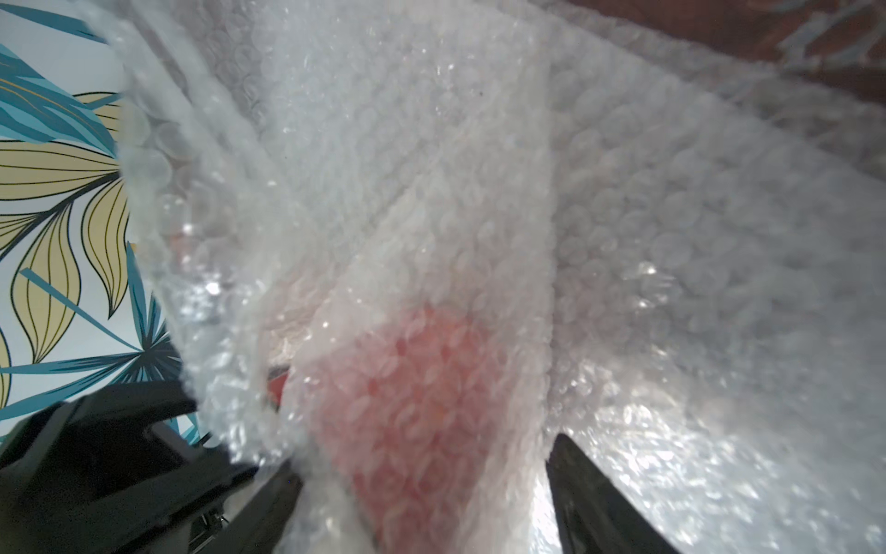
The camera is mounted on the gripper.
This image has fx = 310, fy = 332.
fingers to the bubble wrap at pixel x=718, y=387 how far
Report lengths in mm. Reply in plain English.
Around 89 mm to the bubble wrap at pixel x=718, y=387.
